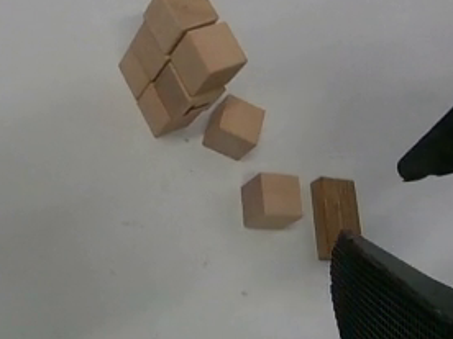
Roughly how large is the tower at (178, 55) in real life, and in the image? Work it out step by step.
Actual size ≈ 7.6 cm
Endpoints: (151, 0), (205, 109)
Size in pixels = √((205 - 151)² + (109 - 0)²) = 122 px
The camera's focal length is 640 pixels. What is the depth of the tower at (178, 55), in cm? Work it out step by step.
Distance = focal length · actual size / size in pixels = 640 · 7.6 / 122 = 39.9 cm
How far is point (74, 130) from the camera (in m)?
0.427
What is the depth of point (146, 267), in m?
0.409
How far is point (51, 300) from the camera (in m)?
0.380
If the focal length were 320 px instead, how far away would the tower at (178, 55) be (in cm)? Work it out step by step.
Distance = focal length · actual size / size in pixels = 320 · 7.6 / 122 = 19.9 cm
